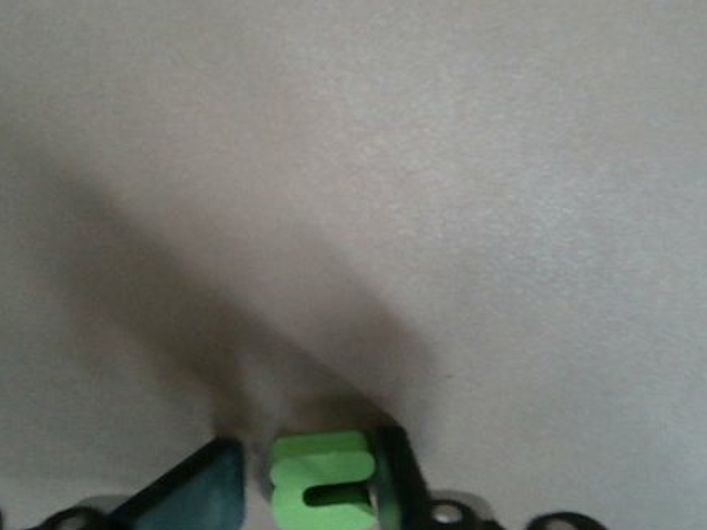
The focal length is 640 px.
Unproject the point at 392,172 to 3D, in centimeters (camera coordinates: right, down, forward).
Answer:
(0.8, -1.9, 13.3)

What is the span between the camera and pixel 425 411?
0.500 ft

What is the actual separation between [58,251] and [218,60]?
0.163ft

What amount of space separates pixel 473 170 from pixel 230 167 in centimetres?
5.1

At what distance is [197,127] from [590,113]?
0.082 meters

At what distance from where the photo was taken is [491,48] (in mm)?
128

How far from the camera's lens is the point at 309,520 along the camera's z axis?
14.6cm

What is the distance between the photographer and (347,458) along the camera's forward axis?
0.144m

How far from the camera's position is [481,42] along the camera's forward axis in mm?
127

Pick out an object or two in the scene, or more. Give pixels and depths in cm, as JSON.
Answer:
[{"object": "small bright green foam letter", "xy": [316, 481], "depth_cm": 14.4}]

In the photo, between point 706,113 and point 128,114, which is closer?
point 128,114

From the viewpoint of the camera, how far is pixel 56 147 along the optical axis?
120 mm

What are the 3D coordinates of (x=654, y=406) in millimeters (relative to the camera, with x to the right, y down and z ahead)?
(76, 36, 164)

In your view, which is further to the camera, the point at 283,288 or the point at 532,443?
the point at 532,443

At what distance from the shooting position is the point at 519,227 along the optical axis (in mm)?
142

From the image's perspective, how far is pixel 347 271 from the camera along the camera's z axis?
138 millimetres

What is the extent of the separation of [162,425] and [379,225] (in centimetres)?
6.5

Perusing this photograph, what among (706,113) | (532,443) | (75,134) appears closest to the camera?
(75,134)
